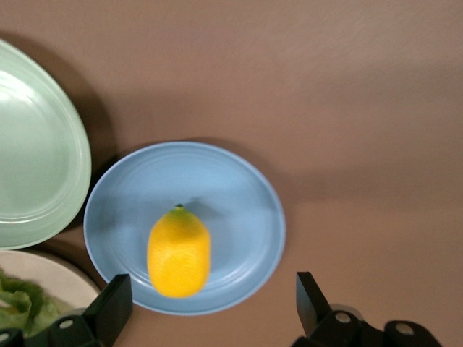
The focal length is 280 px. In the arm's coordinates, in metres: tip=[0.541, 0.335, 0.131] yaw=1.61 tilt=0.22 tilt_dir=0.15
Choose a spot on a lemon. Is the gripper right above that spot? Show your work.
Lemon: at (179, 242)
Spot straight below the gripper: (218, 194)
Error right in the image: about -0.033 m
Error up in the image: about -0.025 m
Image right, in the arm's axes = (cos(yaw), sin(yaw)) = (cos(1.61), sin(1.61)) = (-0.039, 0.999)
Image up, in the arm's axes = (-sin(yaw), cos(yaw)) = (-0.999, -0.039)
Move = error right * image right + error up * image up = -0.033 * (-0.039, 0.999) + (-0.025) * (-0.999, -0.039) = (0.026, -0.032) m
New position = tip + move = (0.541, 0.335) + (0.026, -0.032) = (0.567, 0.303) m
Length of the move = sqrt(0.026^2 + (-0.032)^2) = 0.041 m
Lined up (within 0.02 m)? 0.041 >= 0.02, so no
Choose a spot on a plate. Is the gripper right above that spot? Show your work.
Plate: at (203, 177)
Spot straight below the gripper: (218, 194)
Error right in the image: about -0.013 m
Error up in the image: about 0.019 m
Image right, in the arm's axes = (cos(yaw), sin(yaw)) = (cos(1.61), sin(1.61)) = (-0.039, 0.999)
Image up, in the arm's axes = (-sin(yaw), cos(yaw)) = (-0.999, -0.039)
Move = error right * image right + error up * image up = -0.013 * (-0.039, 0.999) + 0.019 * (-0.999, -0.039) = (-0.018, -0.014) m
New position = tip + move = (0.541, 0.335) + (-0.018, -0.014) = (0.523, 0.321) m
Length of the move = sqrt((-0.018)^2 + (-0.014)^2) = 0.023 m
Lined up (within 0.02 m)? 0.023 >= 0.02, so no
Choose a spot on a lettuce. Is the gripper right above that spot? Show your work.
Lettuce: at (27, 310)
Spot straight below the gripper: (218, 194)
Error right in the image: about -0.218 m
Error up in the image: about -0.137 m
Image right, in the arm's axes = (cos(yaw), sin(yaw)) = (cos(1.61), sin(1.61)) = (-0.039, 0.999)
Image up, in the arm's axes = (-sin(yaw), cos(yaw)) = (-0.999, -0.039)
Move = error right * image right + error up * image up = -0.218 * (-0.039, 0.999) + (-0.137) * (-0.999, -0.039) = (0.145, -0.212) m
New position = tip + move = (0.541, 0.335) + (0.145, -0.212) = (0.686, 0.123) m
Length of the move = sqrt(0.145^2 + (-0.212)^2) = 0.257 m
Lined up (within 0.02 m)? 0.257 >= 0.02, so no
